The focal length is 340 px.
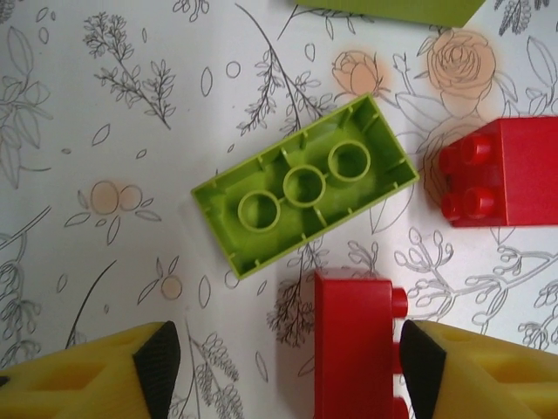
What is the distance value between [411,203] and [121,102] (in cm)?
11.7

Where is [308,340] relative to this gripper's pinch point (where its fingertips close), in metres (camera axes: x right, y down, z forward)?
(0.008, 0.013, 0.029)

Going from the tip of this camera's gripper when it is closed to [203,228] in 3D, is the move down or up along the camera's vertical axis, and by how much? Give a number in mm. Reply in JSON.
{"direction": "up", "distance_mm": 28}

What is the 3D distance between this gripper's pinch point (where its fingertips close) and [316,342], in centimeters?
2.0

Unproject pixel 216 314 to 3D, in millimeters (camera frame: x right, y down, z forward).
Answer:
(-24, 38, 124)

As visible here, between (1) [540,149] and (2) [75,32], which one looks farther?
(2) [75,32]

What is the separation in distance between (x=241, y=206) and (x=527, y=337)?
0.112m

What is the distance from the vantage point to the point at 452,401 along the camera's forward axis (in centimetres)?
6.2

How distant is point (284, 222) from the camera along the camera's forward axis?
122 millimetres

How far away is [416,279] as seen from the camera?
12.4cm

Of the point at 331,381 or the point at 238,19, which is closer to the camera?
the point at 331,381

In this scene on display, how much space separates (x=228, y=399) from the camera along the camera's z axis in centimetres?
12.2

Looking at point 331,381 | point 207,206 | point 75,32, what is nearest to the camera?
point 331,381

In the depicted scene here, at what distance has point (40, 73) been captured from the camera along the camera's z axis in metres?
0.132

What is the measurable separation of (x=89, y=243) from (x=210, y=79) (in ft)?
0.254

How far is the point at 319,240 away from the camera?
0.411 feet

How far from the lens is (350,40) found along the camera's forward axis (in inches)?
5.12

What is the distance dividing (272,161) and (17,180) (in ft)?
0.327

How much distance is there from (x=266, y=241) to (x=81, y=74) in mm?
98

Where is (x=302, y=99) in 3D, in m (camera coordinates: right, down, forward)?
(0.008, -0.042, 0.129)

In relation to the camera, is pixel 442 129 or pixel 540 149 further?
pixel 442 129

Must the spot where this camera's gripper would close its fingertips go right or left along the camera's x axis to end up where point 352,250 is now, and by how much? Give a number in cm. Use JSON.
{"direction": "right", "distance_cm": 2.4}

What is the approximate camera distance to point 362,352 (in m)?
0.092

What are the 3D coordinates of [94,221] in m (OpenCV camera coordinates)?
(-0.071, 0.004, 0.128)

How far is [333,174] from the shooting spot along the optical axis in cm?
10.5

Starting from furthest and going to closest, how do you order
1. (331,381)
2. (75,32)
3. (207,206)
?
(75,32), (207,206), (331,381)
